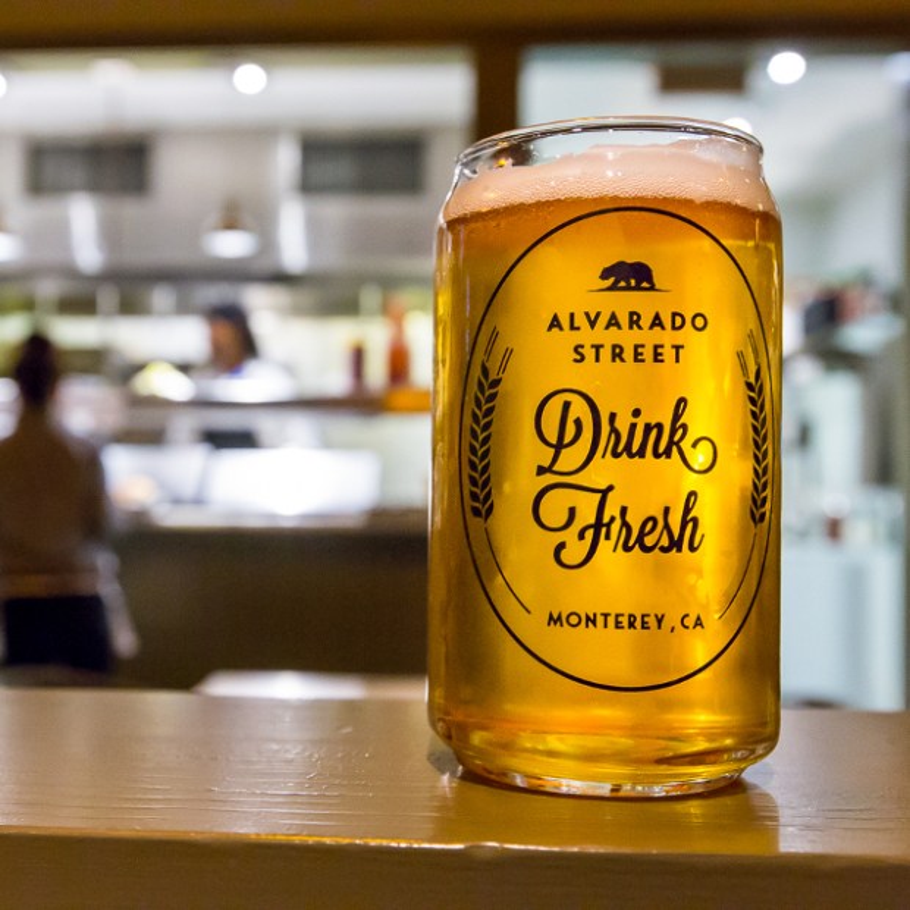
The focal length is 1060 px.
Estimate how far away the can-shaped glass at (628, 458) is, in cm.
33.0
